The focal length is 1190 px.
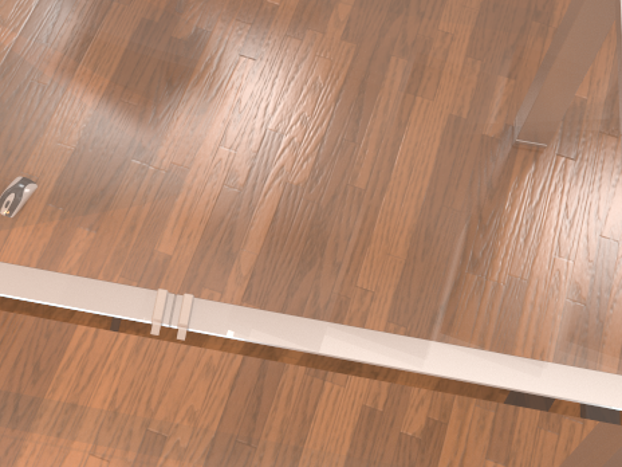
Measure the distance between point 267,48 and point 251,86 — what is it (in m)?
0.09

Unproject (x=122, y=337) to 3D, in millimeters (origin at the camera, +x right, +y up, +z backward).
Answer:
(-401, -222, -2523)

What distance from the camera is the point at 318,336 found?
175 cm

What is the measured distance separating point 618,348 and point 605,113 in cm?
44

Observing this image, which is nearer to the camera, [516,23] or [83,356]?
[516,23]

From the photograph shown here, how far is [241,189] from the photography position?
1864 mm

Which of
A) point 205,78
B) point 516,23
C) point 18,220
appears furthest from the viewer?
point 516,23

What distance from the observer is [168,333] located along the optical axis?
1740mm

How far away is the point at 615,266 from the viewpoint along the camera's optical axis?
6.21 ft

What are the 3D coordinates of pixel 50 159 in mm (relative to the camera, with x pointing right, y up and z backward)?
(-410, 117, -1841)

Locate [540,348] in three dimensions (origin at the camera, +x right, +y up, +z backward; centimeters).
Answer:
(33, -17, -180)

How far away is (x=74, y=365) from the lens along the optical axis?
8.11 feet

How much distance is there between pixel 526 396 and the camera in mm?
1767

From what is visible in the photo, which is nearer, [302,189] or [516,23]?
[302,189]

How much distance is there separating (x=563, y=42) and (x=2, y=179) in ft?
3.28

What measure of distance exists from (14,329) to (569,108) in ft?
4.01

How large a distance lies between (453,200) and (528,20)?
43cm

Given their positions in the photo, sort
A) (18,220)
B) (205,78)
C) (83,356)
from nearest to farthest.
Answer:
1. (18,220)
2. (205,78)
3. (83,356)

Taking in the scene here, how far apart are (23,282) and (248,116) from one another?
0.47 m

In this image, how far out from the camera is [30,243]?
1.76 metres

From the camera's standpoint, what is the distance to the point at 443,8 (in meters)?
2.13

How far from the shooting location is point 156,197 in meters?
1.83

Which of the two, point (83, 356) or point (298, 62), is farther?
point (83, 356)
